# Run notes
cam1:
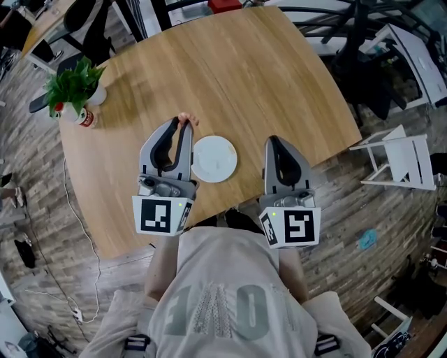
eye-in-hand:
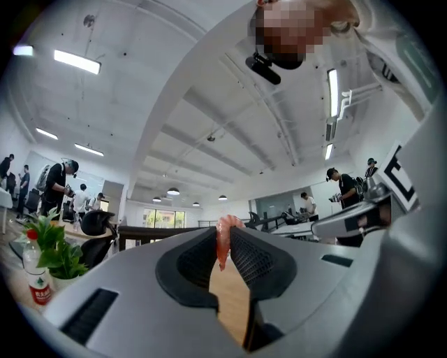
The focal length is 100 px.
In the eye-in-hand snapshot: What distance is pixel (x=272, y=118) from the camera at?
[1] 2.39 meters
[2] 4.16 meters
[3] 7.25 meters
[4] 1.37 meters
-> [1]
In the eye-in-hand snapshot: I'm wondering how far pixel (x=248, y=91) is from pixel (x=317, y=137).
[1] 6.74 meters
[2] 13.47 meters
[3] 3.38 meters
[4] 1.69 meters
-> [3]
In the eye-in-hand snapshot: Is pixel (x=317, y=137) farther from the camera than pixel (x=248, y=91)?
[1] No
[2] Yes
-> [2]
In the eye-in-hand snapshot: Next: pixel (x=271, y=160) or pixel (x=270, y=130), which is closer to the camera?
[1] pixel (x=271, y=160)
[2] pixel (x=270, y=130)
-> [2]
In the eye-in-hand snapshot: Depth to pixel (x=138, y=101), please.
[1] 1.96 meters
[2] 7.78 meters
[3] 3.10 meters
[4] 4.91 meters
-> [1]
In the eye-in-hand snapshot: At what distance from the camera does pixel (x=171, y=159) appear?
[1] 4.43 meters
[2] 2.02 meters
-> [1]
